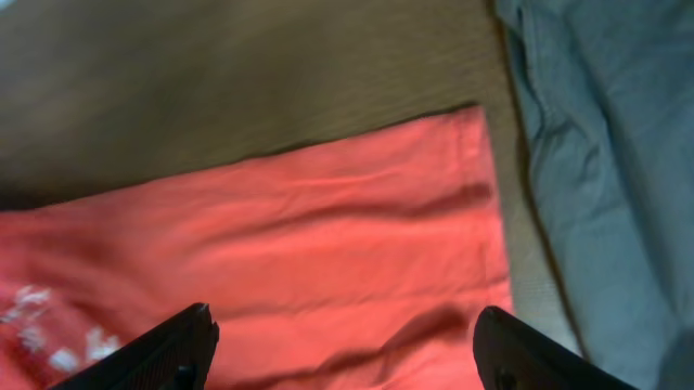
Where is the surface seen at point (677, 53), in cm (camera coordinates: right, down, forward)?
(17.6, -7.4, 18.5)

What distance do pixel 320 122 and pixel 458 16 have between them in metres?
0.121

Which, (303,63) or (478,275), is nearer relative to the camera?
(478,275)

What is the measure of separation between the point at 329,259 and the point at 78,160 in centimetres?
27.0

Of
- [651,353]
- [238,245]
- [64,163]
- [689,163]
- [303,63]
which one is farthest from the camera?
[64,163]

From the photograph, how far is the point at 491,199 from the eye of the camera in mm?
237

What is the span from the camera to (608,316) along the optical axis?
208 mm

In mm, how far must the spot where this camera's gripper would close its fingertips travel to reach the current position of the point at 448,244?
168

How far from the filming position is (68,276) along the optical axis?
0.351 m

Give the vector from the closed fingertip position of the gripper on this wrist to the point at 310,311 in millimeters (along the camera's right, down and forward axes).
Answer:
(-26, 58, 184)

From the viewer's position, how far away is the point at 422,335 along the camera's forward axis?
25.4 centimetres

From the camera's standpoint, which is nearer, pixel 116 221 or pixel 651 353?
pixel 651 353

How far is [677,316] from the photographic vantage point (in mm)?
196

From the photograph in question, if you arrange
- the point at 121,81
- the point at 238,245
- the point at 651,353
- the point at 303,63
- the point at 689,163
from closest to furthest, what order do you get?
the point at 689,163 → the point at 651,353 → the point at 303,63 → the point at 238,245 → the point at 121,81

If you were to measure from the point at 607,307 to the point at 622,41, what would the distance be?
5.99 inches

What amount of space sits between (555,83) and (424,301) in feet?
0.539

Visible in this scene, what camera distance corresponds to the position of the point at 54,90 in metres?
0.345

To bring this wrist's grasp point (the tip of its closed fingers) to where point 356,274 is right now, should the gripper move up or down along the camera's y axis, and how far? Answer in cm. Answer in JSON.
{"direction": "down", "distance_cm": 2.6}

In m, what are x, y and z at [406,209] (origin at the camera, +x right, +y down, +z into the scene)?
(0.045, 0.011, 0.254)

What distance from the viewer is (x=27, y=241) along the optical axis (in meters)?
0.365

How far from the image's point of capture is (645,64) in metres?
0.187

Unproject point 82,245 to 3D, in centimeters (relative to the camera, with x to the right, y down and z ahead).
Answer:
(-25.8, 5.1, 34.4)

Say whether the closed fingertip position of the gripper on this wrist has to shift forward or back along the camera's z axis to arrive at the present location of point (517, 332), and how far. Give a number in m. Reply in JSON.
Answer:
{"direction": "back", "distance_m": 0.020}

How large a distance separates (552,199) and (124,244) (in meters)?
0.357

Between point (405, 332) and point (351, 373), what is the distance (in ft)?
0.181

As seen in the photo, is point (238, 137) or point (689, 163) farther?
point (238, 137)

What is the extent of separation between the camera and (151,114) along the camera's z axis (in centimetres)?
31.3
